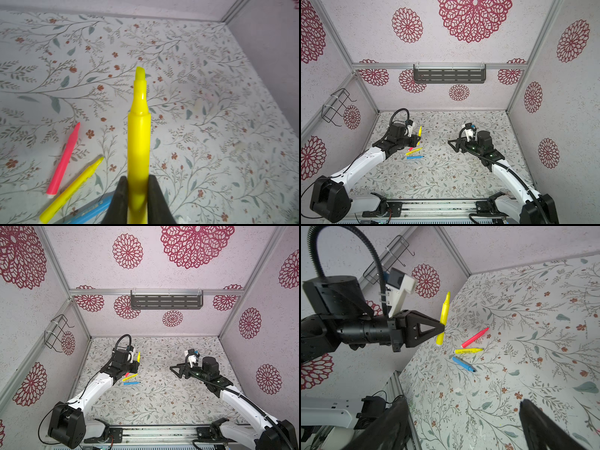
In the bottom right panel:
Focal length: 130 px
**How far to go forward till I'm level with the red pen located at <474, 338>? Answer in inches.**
13.5in from the fingertips.

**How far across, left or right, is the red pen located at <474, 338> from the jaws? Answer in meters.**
Best guess: 0.042m to the right.

